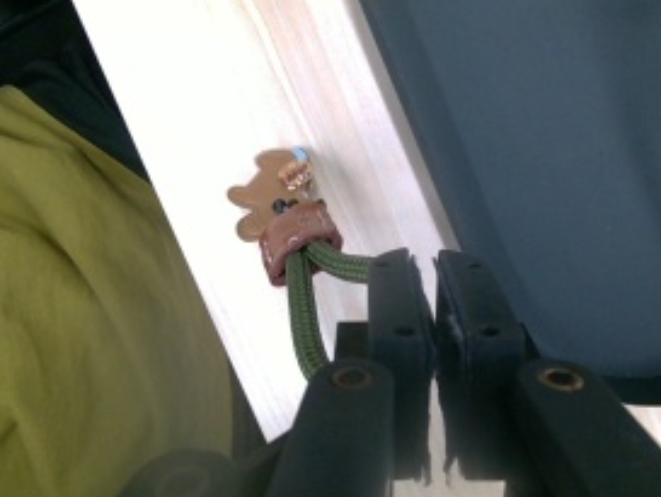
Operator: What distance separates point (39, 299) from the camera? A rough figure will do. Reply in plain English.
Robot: The camera sees point (39, 299) at a depth of 0.31m.
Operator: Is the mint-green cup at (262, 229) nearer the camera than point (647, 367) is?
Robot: No mint-green cup in view, so I can't say.
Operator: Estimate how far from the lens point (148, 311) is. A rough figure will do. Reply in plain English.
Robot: Looking through the camera, point (148, 311) is about 0.32m away.
